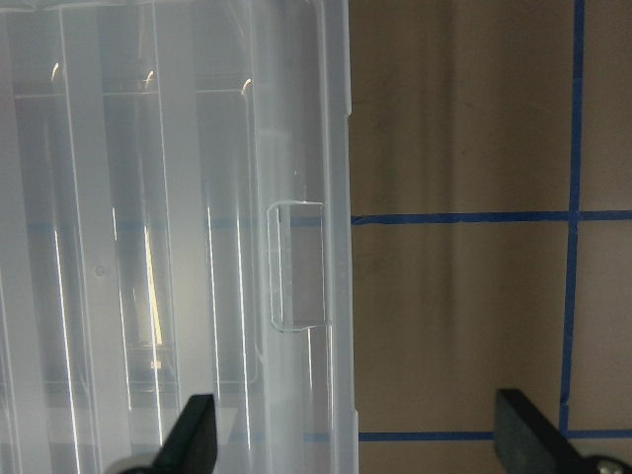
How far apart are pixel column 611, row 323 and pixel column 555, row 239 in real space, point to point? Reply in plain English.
About 11.1 cm apart.

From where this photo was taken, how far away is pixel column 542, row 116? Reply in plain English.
The depth is 46.4 cm.

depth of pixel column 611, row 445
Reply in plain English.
Looks like 50.6 cm.

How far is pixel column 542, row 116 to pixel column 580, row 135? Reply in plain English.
Around 4.4 cm.

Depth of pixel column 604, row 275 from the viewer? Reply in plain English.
48.2 cm.

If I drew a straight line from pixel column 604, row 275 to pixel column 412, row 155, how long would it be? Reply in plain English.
approx 23.9 cm

